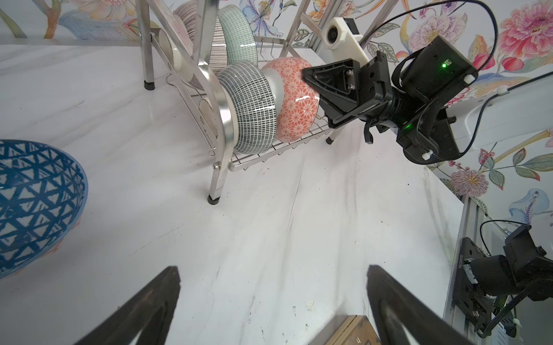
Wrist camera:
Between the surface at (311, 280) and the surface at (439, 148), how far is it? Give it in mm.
261
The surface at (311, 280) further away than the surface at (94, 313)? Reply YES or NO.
YES.
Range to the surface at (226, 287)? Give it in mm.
229
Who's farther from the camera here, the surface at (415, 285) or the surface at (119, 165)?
surface at (415, 285)
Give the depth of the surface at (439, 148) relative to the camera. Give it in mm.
286
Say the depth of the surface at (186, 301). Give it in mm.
207
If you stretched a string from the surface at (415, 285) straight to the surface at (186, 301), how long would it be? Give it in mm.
374
